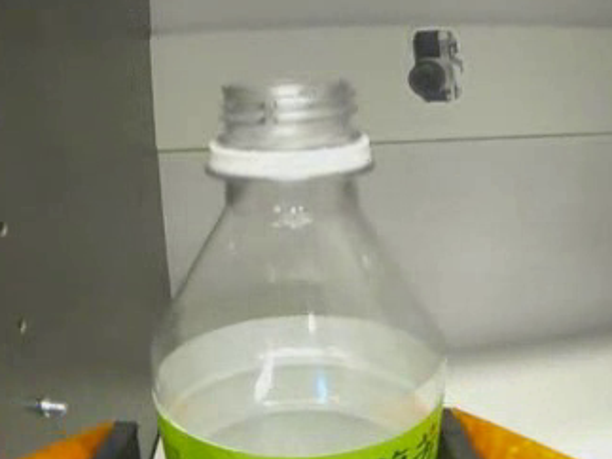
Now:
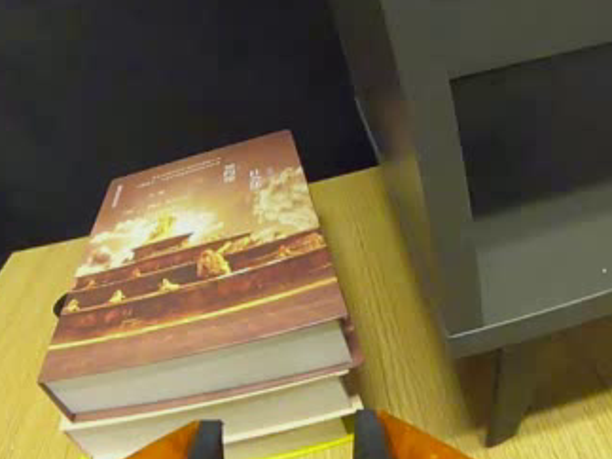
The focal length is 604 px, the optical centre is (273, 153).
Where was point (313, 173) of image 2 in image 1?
out of view
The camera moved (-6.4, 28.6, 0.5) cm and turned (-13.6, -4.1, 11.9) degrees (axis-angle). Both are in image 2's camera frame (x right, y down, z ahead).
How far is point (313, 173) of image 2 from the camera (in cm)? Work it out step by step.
In image 1: out of view, so can't triangulate
Depth by eye ≈ 66.6 cm
